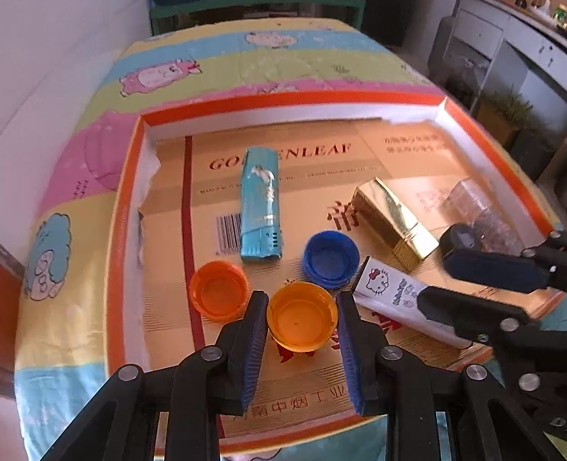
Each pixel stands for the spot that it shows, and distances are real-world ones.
The direct distance between the point at [488, 143] and the point at [149, 66] works out to 450 mm.
Depth comparison of the point at [517, 103] and the point at [82, 302]: the farther is the point at [517, 103].
Relative to the camera, the point at [488, 143] sits at a depth of 199 mm.
From the camera, the point at [127, 98] is more distant than the point at [213, 269] by 141 mm.
